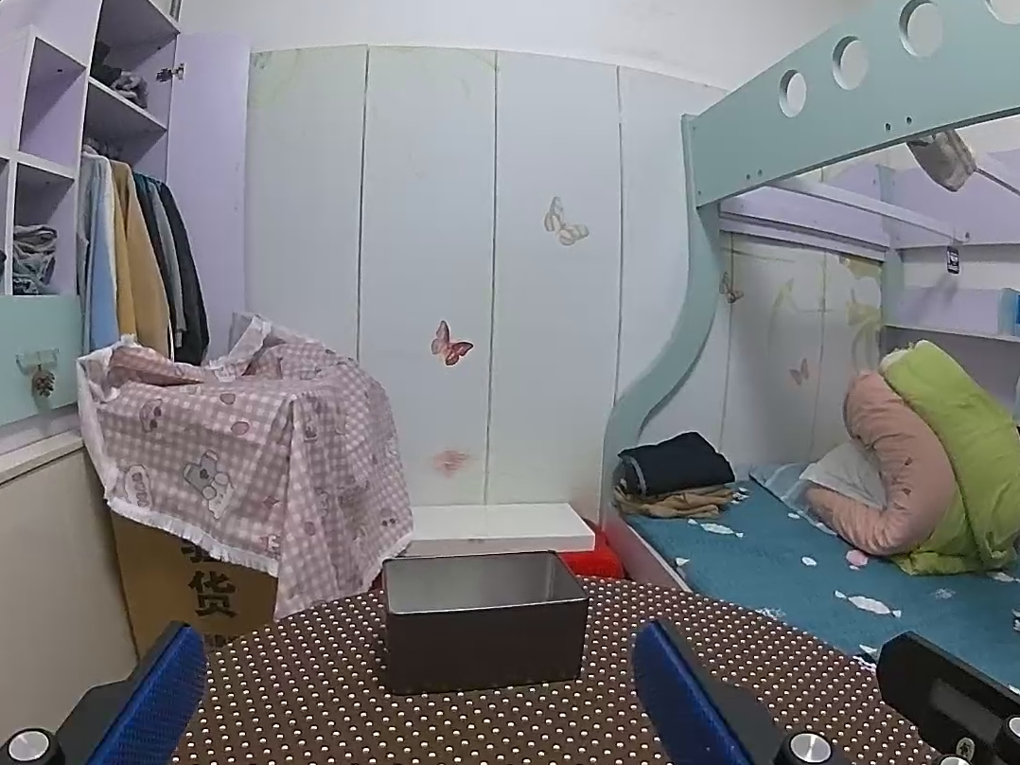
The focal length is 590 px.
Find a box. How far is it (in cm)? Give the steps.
Location: (466, 621)
Edge pixels: (386, 627), (586, 617)
Size in the image = sqrt((586 - 386)^2 + (627 - 617)^2) = 200 px
True size: about 14.2 cm
Distance from the camera = focal length * true size / size in the image = 590 * 14.2 / 200 = 41.9 cm
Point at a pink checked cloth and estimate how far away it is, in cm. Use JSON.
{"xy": [266, 454], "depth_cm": 100.8}
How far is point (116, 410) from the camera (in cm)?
103.7
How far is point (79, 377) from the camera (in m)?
1.015
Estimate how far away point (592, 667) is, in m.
0.425
